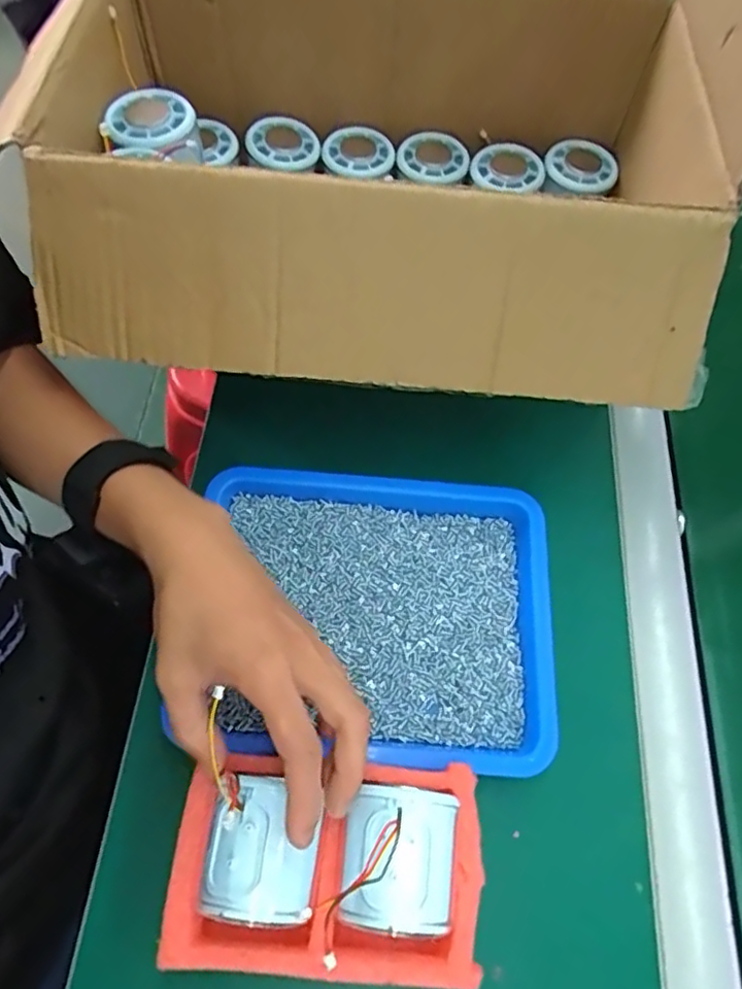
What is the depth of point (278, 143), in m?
0.487
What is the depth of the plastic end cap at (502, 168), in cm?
48.9
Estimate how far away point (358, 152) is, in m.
0.493
